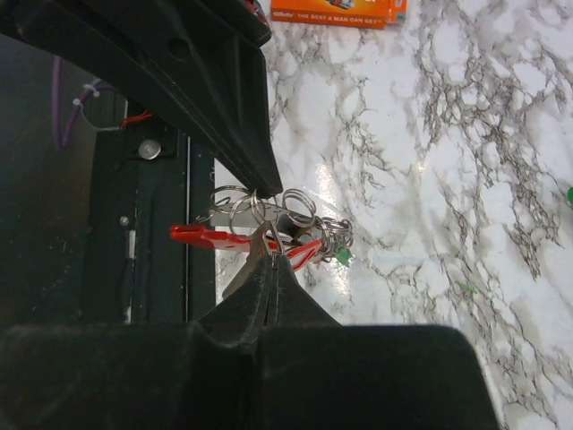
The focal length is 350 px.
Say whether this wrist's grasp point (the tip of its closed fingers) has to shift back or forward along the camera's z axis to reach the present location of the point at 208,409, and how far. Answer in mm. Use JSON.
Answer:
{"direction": "back", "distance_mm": 106}

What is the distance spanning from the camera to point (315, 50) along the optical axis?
0.524m

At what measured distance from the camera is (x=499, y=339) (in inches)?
15.36

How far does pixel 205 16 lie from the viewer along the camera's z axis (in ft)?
0.502

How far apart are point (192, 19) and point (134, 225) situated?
13.42 inches

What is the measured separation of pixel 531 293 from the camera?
1.329 ft

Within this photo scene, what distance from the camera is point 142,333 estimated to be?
0.110 feet

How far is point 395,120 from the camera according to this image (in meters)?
0.482

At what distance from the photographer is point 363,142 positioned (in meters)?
0.472

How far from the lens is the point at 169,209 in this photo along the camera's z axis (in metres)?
0.450

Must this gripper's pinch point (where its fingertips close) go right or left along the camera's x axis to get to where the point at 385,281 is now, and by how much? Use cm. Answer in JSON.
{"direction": "right", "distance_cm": 12.0}

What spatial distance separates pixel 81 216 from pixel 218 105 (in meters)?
0.380

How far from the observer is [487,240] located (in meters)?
0.426

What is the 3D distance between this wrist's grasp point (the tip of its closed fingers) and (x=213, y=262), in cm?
29.3

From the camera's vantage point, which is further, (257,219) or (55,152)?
(55,152)

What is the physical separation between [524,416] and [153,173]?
20.20 inches

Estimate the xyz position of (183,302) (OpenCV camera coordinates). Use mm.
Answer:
(-125, 101, 414)

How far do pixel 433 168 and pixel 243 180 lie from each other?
35.6 centimetres

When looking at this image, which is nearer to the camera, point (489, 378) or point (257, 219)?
point (257, 219)

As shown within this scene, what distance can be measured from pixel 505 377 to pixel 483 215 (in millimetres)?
186

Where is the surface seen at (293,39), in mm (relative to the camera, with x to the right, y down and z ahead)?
(7, -269, 531)

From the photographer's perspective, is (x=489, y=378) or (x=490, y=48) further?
(x=490, y=48)

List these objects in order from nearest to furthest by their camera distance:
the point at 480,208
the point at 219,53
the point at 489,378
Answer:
the point at 219,53 → the point at 489,378 → the point at 480,208

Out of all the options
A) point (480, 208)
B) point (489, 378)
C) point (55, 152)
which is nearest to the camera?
point (489, 378)

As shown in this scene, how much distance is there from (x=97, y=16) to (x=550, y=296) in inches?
19.43

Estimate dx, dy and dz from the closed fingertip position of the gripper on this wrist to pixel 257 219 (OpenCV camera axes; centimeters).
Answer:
(-1.0, -1.9, 3.3)

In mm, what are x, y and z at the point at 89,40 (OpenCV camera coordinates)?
(-75, -66, 130)
